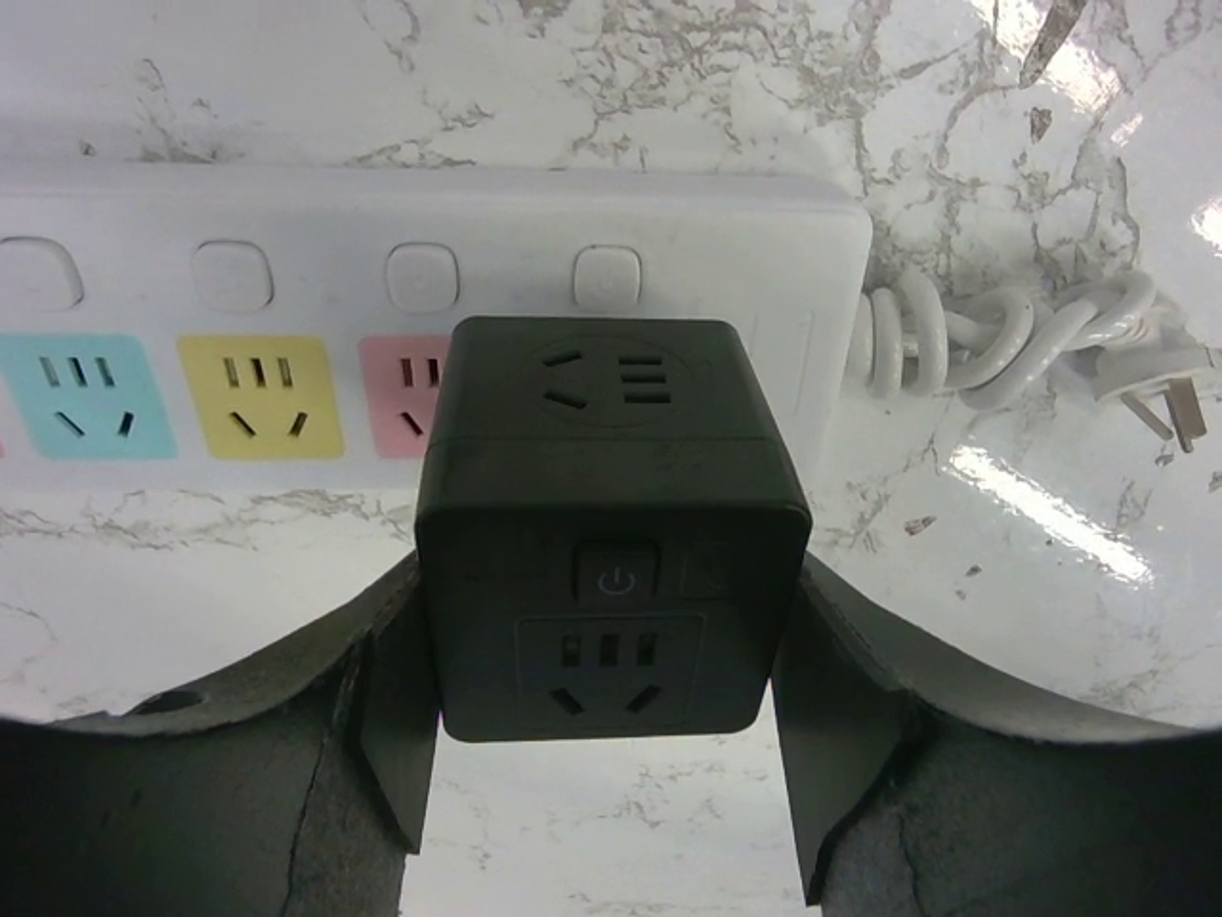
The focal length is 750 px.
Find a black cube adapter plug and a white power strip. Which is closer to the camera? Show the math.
Black cube adapter plug: at (613, 524), depth ≈ 10.7 cm
White power strip: at (260, 304), depth ≈ 16.9 cm
Compare the depths: 10.7 < 16.9
Closer: black cube adapter plug
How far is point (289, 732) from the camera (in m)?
0.071
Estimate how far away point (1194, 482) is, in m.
0.253
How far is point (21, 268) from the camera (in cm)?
16.1
